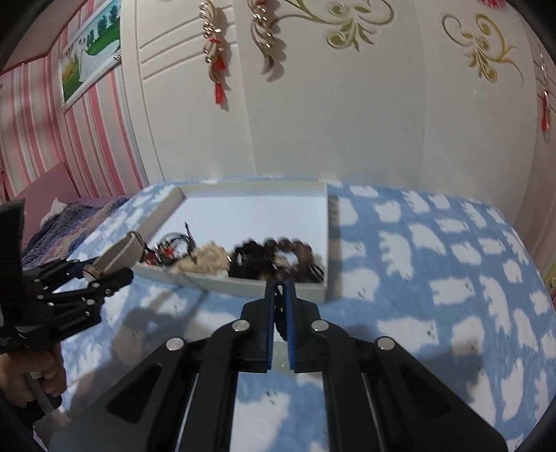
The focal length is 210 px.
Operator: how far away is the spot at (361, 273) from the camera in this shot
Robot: 0.252m
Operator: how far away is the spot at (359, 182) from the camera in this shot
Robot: 0.462m
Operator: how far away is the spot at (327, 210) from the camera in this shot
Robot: 0.360m
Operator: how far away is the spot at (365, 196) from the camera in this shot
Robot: 0.396m
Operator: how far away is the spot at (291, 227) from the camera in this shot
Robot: 0.340m
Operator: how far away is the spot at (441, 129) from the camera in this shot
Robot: 0.334m
